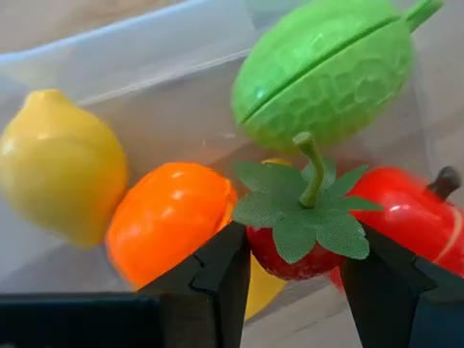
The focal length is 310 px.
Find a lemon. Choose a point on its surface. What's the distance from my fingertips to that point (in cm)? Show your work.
Where the fingertips would meet: pixel (300, 231), depth ≈ 11.0 cm
Lemon: pixel (56, 159), depth ≈ 10.9 cm
Ahead = object depth - fingertip depth = 10.9 - 11.0 = -0.1 cm
Right of the fingertips ≈ -8.5 cm
Down from the fingertips ≈ -2.5 cm
Straight-line distance = sqrt(ahead^2 + right^2 + down^2) = sqrt((-0.1)^2 + (-8.5)^2 + (-2.5)^2) = 8.9 cm
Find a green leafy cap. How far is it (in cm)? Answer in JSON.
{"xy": [292, 256], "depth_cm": 7.8}
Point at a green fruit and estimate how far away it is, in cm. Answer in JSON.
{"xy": [322, 72], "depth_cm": 9.3}
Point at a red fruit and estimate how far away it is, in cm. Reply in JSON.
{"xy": [423, 227], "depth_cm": 11.6}
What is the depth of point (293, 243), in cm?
8.0
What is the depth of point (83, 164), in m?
0.113
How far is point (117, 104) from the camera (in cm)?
14.7
